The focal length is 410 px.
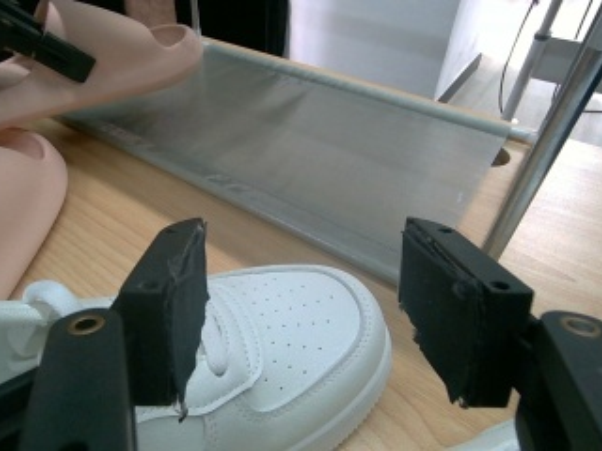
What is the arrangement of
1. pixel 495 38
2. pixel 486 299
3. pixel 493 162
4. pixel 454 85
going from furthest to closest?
1. pixel 495 38
2. pixel 454 85
3. pixel 493 162
4. pixel 486 299

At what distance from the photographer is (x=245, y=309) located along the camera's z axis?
18.3 cm

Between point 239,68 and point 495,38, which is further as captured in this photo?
point 495,38

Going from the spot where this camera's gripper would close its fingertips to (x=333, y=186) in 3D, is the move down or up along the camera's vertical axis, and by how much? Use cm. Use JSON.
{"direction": "up", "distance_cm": 4.0}

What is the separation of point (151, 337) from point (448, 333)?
0.187 feet

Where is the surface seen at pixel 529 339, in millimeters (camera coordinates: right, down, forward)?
(39, 20, 73)

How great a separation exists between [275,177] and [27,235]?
0.199 m

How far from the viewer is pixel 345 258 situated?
296mm

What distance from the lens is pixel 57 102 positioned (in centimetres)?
32.3

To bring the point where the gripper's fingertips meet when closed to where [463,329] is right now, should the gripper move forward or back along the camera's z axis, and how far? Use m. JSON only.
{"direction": "back", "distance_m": 0.035}

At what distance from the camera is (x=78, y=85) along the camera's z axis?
325 mm

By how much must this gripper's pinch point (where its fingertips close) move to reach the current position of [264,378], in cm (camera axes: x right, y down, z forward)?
(-1.5, 5.5, 5.1)

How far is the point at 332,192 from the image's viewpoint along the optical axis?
13.89 inches

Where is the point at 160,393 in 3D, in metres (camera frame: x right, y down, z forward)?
(-0.025, 0.031, 0.072)

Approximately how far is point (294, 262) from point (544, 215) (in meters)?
0.213

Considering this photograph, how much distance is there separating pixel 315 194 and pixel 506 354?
10.97 inches

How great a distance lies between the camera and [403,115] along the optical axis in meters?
0.460

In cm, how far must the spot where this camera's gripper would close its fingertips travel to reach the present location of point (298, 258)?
18.4

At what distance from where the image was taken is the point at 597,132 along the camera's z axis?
1800 mm

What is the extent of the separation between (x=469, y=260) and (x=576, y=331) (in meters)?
0.020

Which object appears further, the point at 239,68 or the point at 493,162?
the point at 239,68

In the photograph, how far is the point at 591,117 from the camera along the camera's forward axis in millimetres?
1900

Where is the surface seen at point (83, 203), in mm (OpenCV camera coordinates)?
(-181, -18, 326)

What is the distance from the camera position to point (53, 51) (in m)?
0.294

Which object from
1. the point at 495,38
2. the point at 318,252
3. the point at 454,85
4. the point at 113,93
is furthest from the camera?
the point at 495,38

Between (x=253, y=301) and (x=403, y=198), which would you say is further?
(x=403, y=198)

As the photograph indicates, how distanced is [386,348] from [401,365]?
4.5 centimetres
